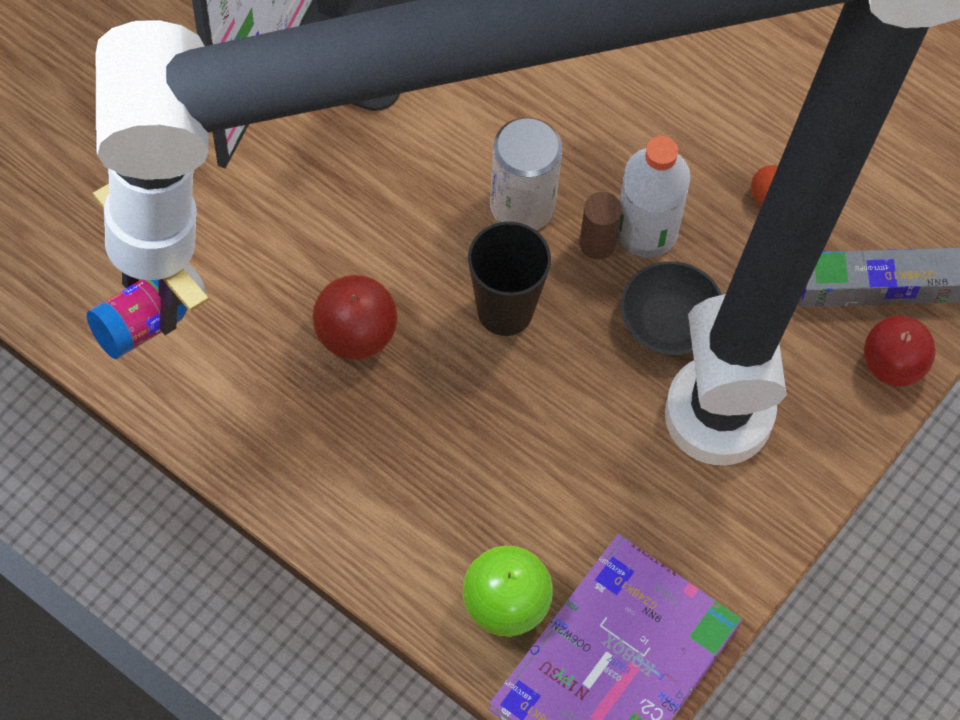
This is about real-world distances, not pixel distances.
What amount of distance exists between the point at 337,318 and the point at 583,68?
41.2 centimetres

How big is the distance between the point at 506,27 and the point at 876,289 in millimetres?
794

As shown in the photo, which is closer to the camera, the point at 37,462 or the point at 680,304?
the point at 680,304

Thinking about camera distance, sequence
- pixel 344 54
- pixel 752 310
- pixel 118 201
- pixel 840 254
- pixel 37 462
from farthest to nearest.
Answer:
pixel 37 462, pixel 840 254, pixel 752 310, pixel 118 201, pixel 344 54

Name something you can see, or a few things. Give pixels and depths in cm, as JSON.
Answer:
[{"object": "bottle", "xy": [653, 198], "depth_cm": 221.2}, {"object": "cup", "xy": [509, 270], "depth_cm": 226.8}]

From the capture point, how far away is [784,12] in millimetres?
1556

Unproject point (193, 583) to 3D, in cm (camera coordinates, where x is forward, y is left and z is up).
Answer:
(308.5, 38.0, -29.6)

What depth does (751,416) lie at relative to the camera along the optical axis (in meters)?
2.208

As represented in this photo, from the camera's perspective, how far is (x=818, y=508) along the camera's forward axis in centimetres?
220.8

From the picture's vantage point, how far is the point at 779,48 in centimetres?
242.3

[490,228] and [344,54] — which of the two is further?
[490,228]

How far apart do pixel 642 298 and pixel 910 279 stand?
0.262m

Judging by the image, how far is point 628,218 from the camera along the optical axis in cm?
226.5

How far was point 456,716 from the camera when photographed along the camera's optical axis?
3.018 m

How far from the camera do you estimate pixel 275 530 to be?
218.5 centimetres

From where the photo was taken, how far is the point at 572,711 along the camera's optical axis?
6.882ft

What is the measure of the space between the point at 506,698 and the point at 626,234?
486 mm

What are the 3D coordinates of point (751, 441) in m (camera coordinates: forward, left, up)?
(2.197, -0.257, -0.077)
